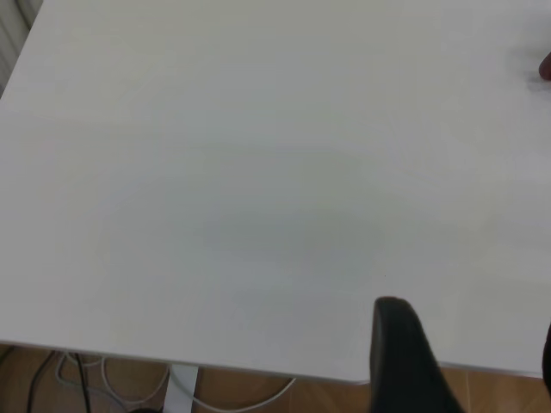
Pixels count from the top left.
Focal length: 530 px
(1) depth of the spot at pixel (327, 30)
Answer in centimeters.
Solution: 62.4 cm
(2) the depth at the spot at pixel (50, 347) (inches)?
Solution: 18.1 in
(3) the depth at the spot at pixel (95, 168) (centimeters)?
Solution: 53.5 cm
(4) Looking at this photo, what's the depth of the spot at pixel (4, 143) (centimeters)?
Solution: 54.5 cm
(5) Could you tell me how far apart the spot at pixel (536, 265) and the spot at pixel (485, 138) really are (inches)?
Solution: 5.7 in
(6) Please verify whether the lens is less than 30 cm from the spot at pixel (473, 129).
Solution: No
